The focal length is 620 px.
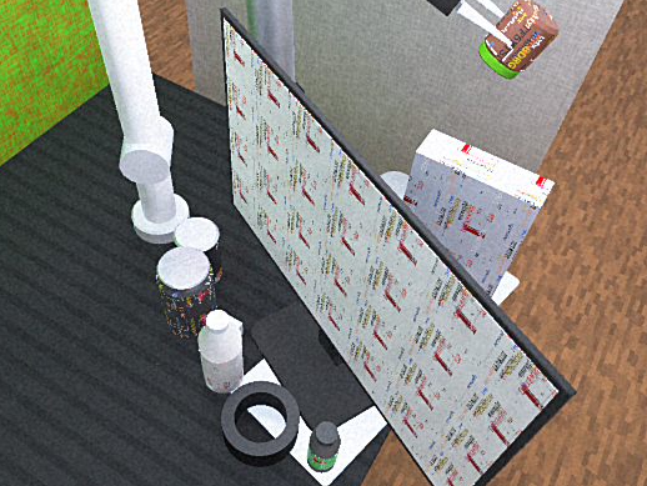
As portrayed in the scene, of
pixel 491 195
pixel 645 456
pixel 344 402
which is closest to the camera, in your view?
pixel 491 195

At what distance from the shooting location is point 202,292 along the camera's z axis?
2.986ft

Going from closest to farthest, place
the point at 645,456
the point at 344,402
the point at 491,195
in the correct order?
the point at 491,195 < the point at 344,402 < the point at 645,456

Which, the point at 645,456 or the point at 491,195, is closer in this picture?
the point at 491,195

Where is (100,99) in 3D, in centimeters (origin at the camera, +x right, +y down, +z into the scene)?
(-48.6, -31.3, 133.7)

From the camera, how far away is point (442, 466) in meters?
0.755

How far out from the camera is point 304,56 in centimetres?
143.5

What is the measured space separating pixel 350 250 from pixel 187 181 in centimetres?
57.2

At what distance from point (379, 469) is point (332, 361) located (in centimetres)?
66.9

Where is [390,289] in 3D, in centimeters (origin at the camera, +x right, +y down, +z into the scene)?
(7.4, 5.2, 68.9)

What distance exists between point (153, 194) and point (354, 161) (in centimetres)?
50.2

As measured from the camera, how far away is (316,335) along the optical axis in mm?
1009

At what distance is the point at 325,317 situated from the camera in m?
0.904

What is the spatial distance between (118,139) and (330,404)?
0.713m

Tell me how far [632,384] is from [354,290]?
1.301 m

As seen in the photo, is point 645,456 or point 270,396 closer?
point 270,396

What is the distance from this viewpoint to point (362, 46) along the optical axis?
1.332m

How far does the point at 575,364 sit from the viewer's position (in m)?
1.753

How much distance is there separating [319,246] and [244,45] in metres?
0.271

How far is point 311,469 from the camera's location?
88.4cm

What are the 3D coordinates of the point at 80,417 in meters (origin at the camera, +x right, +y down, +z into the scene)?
(-0.362, 0.260, 0.903)

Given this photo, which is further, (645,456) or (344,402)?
(645,456)

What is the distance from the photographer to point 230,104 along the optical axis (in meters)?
0.892
